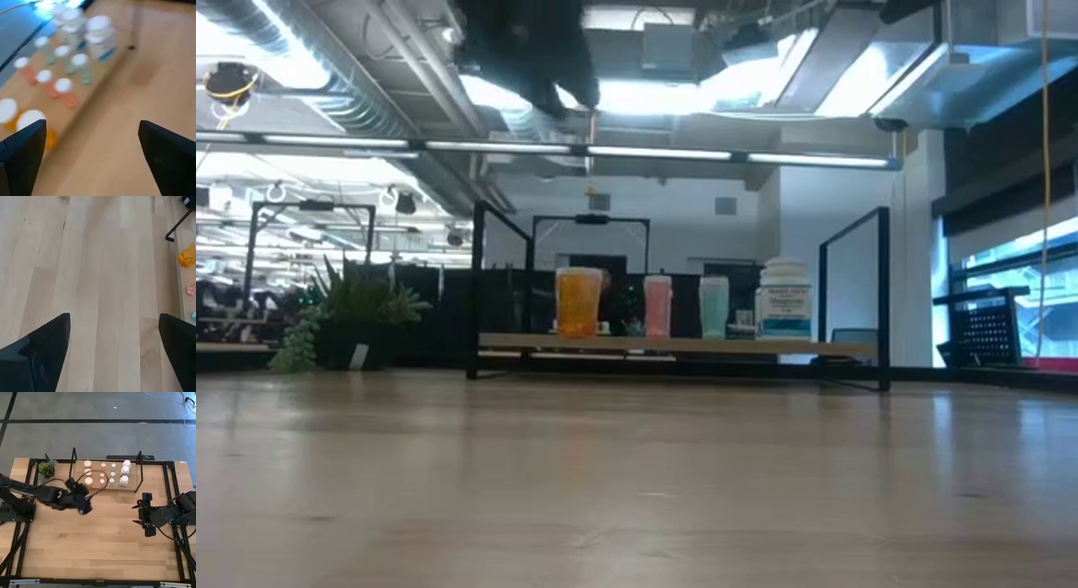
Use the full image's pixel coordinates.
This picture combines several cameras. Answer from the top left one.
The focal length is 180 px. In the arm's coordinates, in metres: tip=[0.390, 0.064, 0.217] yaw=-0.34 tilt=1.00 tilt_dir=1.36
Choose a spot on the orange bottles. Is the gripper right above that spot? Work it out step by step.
Orange bottles: pixel (4, 111)
Spot straight below the gripper: (109, 192)
Offset right in the image ≈ -0.151 m
Offset up in the image ≈ 0.103 m
Image right, in the arm's axes = (cos(yaw), sin(yaw)) = (cos(-0.34), sin(-0.34)) = (0.943, -0.333)
Image up, in the arm's axes = (-sin(yaw), cos(yaw)) = (0.333, 0.943)
Move = offset right × image right + offset up × image up = -0.151 × (0.943, -0.333) + 0.103 × (0.333, 0.943) = (-0.108, 0.147) m
New position = tip + move = (0.390, 0.064) + (-0.108, 0.147) = (0.282, 0.211) m
Distance to move = √((-0.108)² + 0.147²) = 0.182 m
Lined up (within 0.02 m)? 0.182 ≥ 0.02, so no
